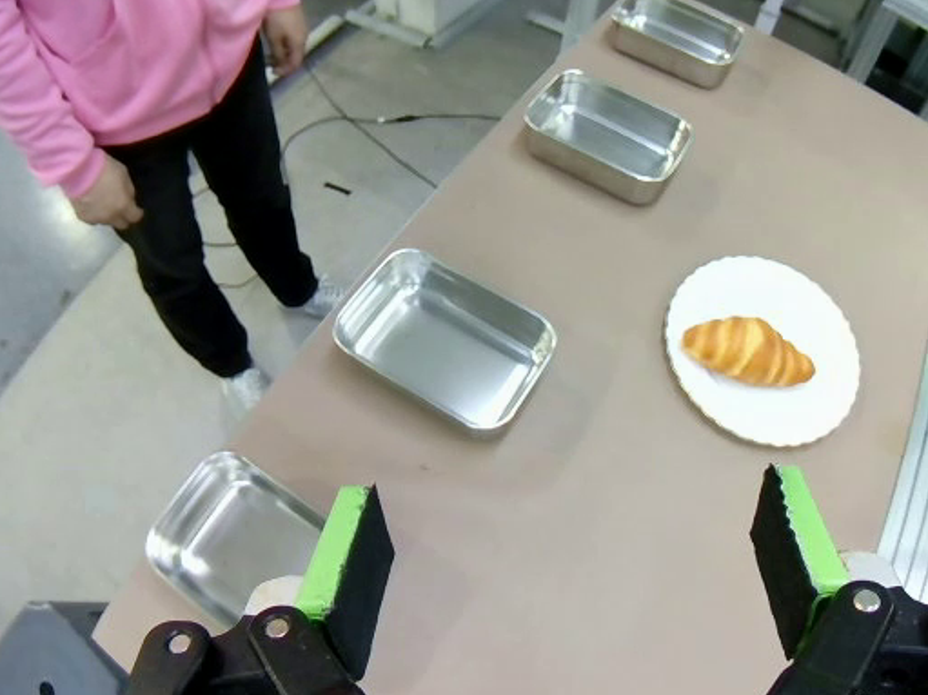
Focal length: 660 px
Which of these is tinier in real life, the bread at 741,347 or the round white scalloped plate at 769,291?
=> the bread
Work out the camera-relative left/right, up/down and forward/back move that takes the round white scalloped plate at 769,291 to the spot where the bread at 741,347 is. Report lengths in mm.
=> 59 mm left, then 59 mm down, then 74 mm back
